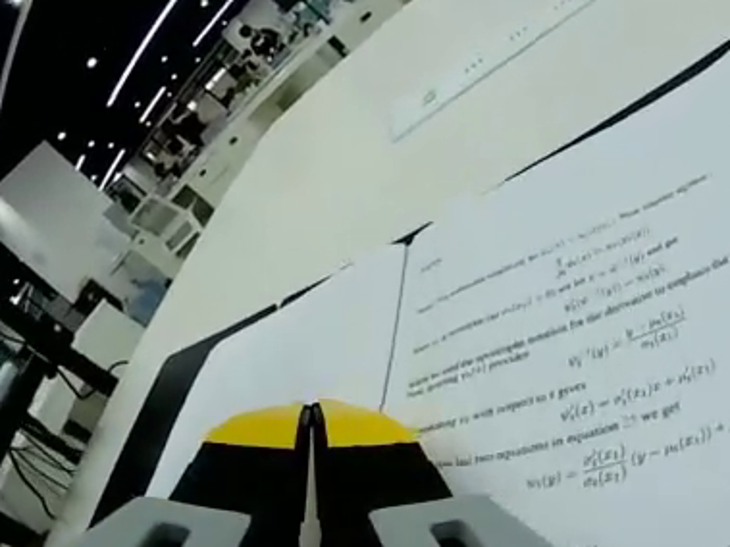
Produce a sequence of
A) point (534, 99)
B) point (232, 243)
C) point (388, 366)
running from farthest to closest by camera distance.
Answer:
1. point (232, 243)
2. point (534, 99)
3. point (388, 366)

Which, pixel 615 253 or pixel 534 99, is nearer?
pixel 615 253

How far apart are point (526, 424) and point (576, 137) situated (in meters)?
0.121

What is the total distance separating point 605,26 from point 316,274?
9.31 inches

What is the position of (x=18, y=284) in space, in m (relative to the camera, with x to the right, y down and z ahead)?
(-4.428, 0.280, 3.873)

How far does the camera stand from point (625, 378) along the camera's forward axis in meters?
0.080

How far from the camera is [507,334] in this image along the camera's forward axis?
11.6 cm

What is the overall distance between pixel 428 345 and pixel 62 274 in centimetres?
485.0

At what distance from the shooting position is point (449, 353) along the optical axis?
5.07 inches

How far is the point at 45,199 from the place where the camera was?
3.430m

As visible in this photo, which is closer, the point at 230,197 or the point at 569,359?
the point at 569,359

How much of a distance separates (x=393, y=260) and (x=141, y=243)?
3500 millimetres

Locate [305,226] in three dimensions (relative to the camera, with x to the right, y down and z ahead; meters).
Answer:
(-0.048, -0.038, 0.322)

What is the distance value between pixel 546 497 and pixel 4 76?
12.966ft

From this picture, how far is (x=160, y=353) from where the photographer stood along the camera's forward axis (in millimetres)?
403

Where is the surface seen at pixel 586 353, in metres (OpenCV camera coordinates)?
(0.057, 0.022, 0.093)

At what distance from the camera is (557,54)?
0.197 m

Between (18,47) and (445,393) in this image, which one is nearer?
(445,393)

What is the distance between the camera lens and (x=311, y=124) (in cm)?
58.3

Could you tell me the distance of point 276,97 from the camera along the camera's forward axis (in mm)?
2693

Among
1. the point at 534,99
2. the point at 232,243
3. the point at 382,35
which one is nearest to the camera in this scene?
the point at 534,99

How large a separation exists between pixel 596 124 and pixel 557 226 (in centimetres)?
6.1

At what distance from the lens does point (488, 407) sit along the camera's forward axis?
0.345 feet
